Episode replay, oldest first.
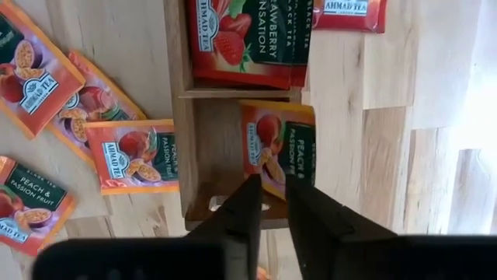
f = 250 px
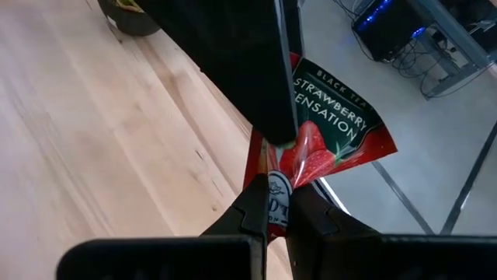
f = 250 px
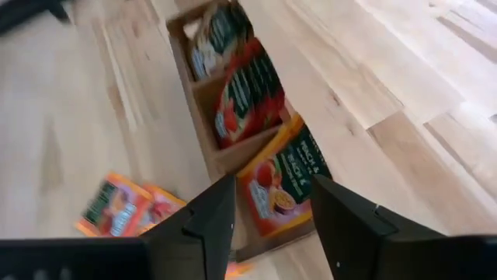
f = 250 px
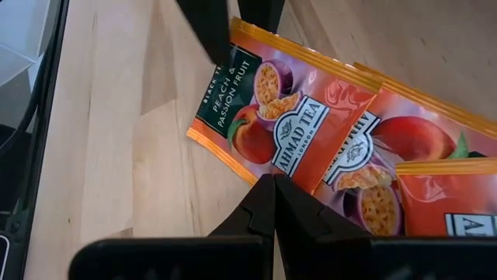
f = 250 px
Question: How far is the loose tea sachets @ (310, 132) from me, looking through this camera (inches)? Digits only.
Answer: 3.8

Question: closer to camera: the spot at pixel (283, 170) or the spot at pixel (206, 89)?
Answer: spot at pixel (283, 170)

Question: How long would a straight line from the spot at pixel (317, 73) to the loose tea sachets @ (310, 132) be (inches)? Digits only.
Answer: 0.9

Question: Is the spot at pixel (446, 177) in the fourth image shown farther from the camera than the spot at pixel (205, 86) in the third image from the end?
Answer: no

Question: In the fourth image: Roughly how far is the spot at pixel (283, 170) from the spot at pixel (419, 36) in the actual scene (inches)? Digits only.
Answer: 3.0

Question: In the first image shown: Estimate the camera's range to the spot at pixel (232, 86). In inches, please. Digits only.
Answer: 6.1

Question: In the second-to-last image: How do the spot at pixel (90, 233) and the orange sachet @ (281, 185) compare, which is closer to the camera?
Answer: orange sachet @ (281, 185)

